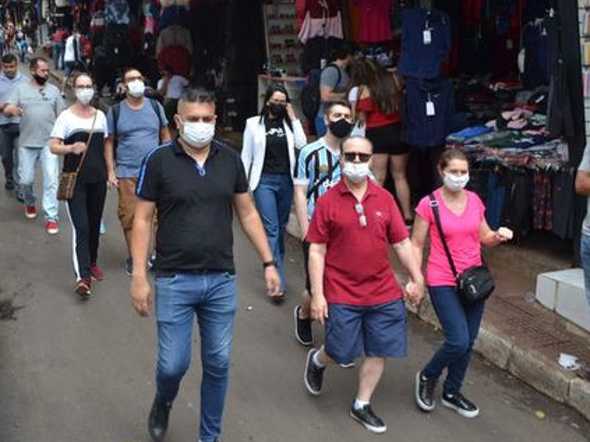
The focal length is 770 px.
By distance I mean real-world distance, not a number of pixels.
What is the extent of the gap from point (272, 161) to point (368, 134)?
6.49 ft

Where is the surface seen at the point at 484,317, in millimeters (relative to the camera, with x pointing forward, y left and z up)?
(5887, -1432, -727)

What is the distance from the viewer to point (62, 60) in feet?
82.1

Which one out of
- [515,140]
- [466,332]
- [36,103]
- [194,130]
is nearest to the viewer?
[194,130]

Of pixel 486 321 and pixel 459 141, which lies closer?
pixel 486 321

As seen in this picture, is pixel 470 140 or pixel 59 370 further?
pixel 470 140

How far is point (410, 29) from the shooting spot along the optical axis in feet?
25.5

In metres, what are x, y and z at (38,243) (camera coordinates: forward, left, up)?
(7.96, 2.71, -0.24)

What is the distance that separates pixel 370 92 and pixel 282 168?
1816 mm

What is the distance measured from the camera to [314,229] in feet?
14.2

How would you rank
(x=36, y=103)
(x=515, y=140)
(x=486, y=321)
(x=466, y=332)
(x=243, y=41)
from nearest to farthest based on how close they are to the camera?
(x=466, y=332), (x=486, y=321), (x=515, y=140), (x=36, y=103), (x=243, y=41)

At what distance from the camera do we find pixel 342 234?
4282 mm

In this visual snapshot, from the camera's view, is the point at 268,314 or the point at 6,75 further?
the point at 6,75

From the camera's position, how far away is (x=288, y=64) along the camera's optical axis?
39.7 ft

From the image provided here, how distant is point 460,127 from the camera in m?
7.87

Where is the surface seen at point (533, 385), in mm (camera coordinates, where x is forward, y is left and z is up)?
(5159, -1570, -1084)

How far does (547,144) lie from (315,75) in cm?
302

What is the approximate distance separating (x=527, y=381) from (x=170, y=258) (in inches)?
109

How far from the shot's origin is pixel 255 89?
1297 cm

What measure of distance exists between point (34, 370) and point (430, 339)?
9.54 feet

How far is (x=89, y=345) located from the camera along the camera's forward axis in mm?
5488

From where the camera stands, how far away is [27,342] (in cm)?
550

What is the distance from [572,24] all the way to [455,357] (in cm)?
297
